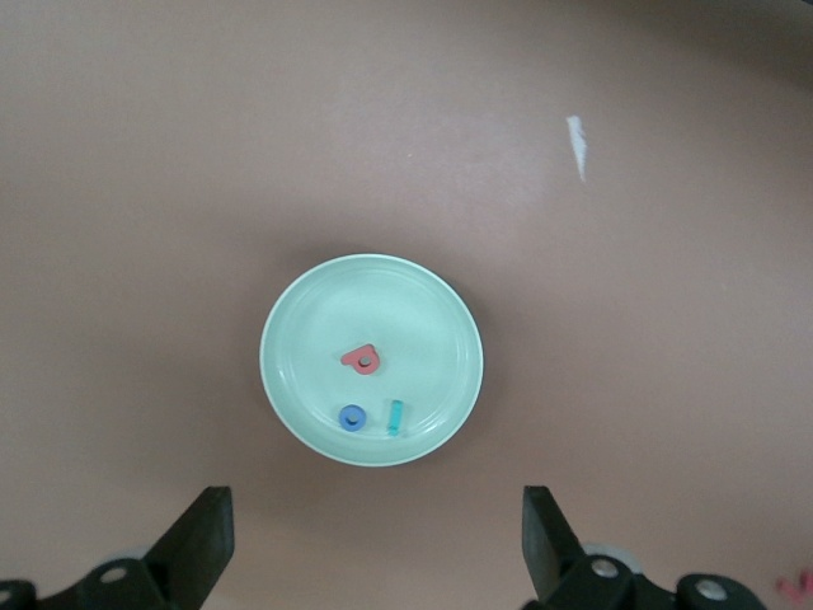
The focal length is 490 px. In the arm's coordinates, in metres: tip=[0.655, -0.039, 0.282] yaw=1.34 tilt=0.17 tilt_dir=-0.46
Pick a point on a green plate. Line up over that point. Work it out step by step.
Green plate: pixel (388, 304)
Spot straight below the gripper: (410, 299)
Gap right in the image ≈ -0.020 m
Gap up in the image ≈ -0.005 m
Image right, in the arm's axes = (cos(yaw), sin(yaw)) = (cos(1.34), sin(1.34)) = (0.229, 0.973)
Image up, in the arm's axes = (-sin(yaw), cos(yaw)) = (-0.973, 0.229)
Move = gap right × image right + gap up × image up = -0.020 × (0.229, 0.973) + (-0.005) × (-0.973, 0.229) = (0.000, -0.021) m
Target = tip + move = (0.655, -0.039) + (0.000, -0.021) = (0.655, -0.060) m
Length of the move = √(0.000² + (-0.021)²) = 0.021 m
Lined up to begin with (within 0.02 m)? 0.021 ≥ 0.02, so no
